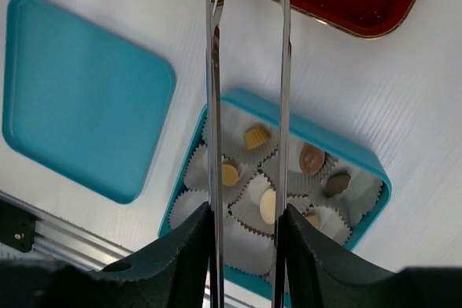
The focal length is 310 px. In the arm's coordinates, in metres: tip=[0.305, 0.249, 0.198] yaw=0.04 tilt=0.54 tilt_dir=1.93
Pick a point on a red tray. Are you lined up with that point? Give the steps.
Red tray: at (364, 9)
Where the gripper would land: (280, 133)
Gap right in the picture ≈ 0.066 m
Gap up in the picture ≈ 0.107 m
Picture right, in the arm's axes = (cos(yaw), sin(yaw)) = (cos(0.04), sin(0.04)) = (0.999, 0.040)
Picture up, in the arm's axes = (-sin(yaw), cos(yaw)) = (-0.040, 0.999)
Move = gap right × picture right + gap up × picture up = 0.066 × (0.999, 0.040) + 0.107 × (-0.040, 0.999) = (0.062, 0.110) m
Target = tip + move = (0.305, 0.249) + (0.062, 0.110) = (0.367, 0.359) m
Length of the move = √(0.062² + 0.110²) = 0.126 m
Lined up (within 0.02 m)? 0.126 ≥ 0.02, so no
